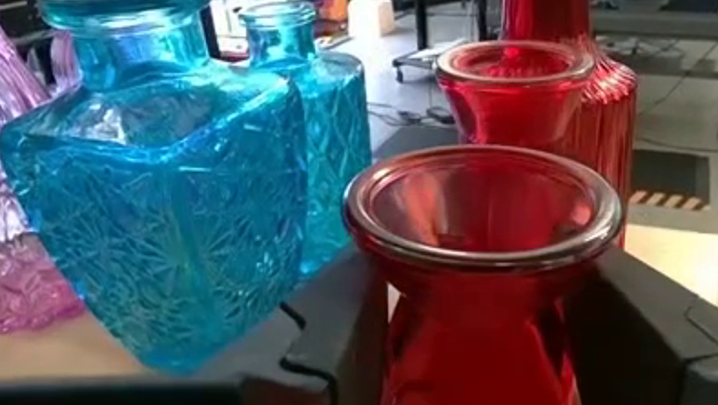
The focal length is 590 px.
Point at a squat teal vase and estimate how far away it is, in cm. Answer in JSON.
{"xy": [161, 192], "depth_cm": 15.5}
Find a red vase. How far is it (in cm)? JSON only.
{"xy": [482, 307], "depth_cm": 8.4}
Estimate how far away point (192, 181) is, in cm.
15.9
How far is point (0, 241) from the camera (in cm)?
21.7
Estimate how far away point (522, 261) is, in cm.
7.9
